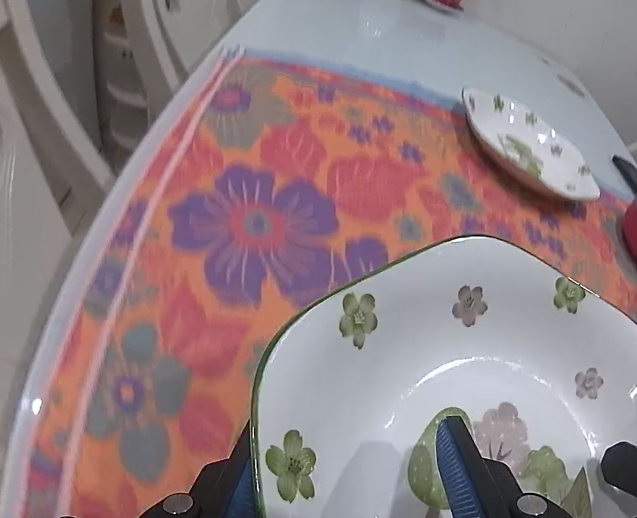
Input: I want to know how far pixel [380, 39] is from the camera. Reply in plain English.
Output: Somewhere near 55 cm.
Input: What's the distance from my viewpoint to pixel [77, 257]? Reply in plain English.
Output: That's 23 cm.
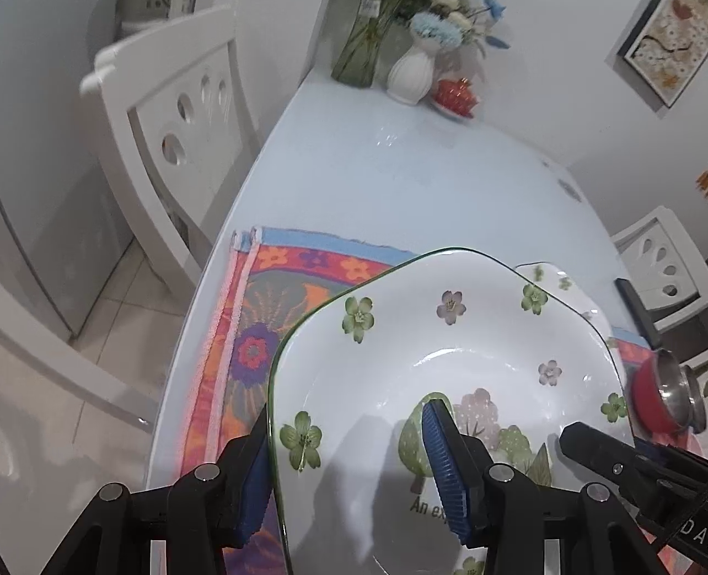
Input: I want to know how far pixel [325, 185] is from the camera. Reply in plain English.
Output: Somewhere near 38 cm.
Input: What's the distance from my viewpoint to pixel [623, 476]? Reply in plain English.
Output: That's 10 cm.
